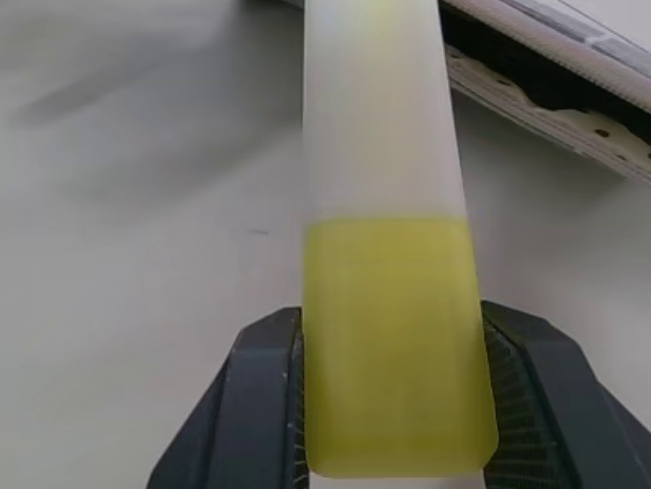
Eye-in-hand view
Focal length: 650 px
Is it the point at x=643, y=434 or the point at x=30, y=113 that's closer to the camera? Closer: the point at x=643, y=434
Depth reading at the point at x=118, y=67 in inches? About 8.9 inches.
Please determine how far apart the point at x=643, y=434 and the point at x=352, y=139 are. (in inches) I get 2.4 inches.
Distance of the point at x=435, y=13 from the lens in inches? It's about 4.7 inches away.
i need the depth for the point at x=66, y=195
(in inches) Roughly 7.3 inches.
